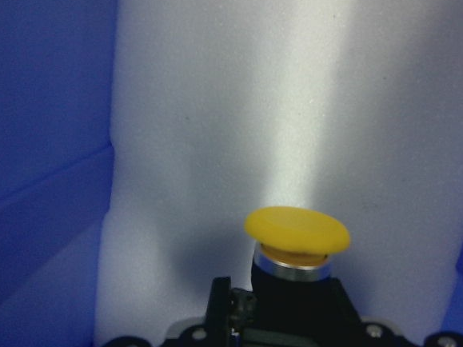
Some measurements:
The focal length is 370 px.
For alignment with the white foam near (230, 95), what lateral step should the arm take?
left: 2.0cm
I want to touch the yellow cap near (297, 230). How should I move, in my own frame?
right: 0.8cm, up: 3.2cm, back: 0.3cm
How far ahead, along the approach direction, is the white foam near (230, 95) from the gripper fingers?
1.5cm
What's the vertical misalignment between the gripper heading and the white foam near (230, 95), seen in the wrist cam?
up: 8.8cm
